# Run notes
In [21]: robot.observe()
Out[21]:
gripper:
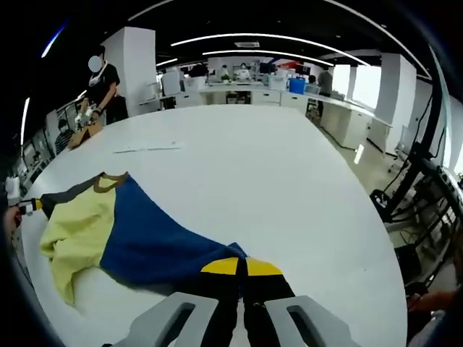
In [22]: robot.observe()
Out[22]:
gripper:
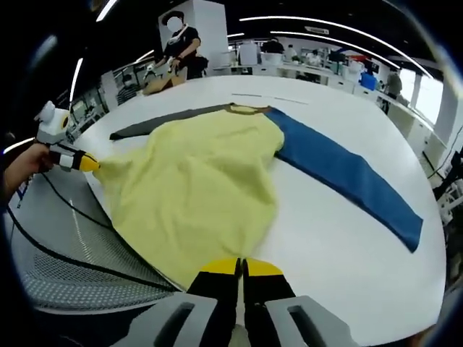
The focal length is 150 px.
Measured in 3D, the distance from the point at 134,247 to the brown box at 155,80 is 142.9 cm.
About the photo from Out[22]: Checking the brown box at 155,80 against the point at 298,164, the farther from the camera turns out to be the brown box at 155,80.
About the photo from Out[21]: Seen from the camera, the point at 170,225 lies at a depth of 19.9 cm.
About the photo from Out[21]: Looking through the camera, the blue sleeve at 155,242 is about 16.8 cm away.
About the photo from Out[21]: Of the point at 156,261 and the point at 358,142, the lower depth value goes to the point at 156,261.
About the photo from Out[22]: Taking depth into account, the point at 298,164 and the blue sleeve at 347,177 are 8.5 cm apart.
